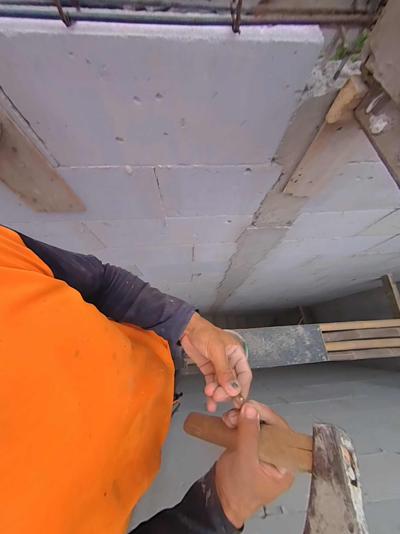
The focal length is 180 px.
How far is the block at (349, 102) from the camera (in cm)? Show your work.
Edges: (360, 76), (330, 124)
Real size ~ 9.5 cm
Size in the image = sqrt((360 - 330)**2 + (124 - 76)**2) = 57 px
Depth = focal length * real size / size in the image = 180 * 9.5 / 57 = 30.0 cm
